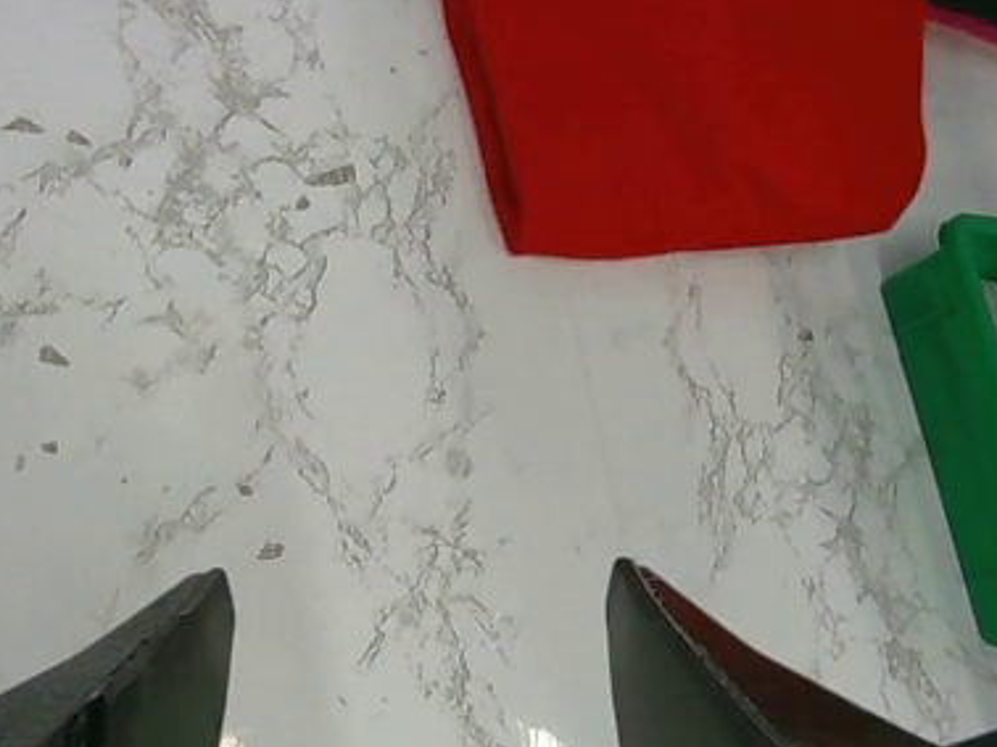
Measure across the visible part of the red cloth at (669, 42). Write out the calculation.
Physical size ~ 22.7 cm
Endpoints: (460, 59), (925, 22)
Size in pixels = sqrt((925 - 460)**2 + (59 - 22)**2) = 466 px
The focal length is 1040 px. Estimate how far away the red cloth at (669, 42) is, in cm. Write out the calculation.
Distance from the camera = focal length * physical size / size in pixels = 1040 * 22.7 / 466 = 50.7 cm
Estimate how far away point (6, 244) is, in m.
0.37
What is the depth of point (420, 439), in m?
0.43
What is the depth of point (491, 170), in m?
0.48
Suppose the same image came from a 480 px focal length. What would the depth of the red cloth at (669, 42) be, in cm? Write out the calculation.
Distance from the camera = focal length * physical size / size in pixels = 480 * 22.7 / 466 = 23.4 cm
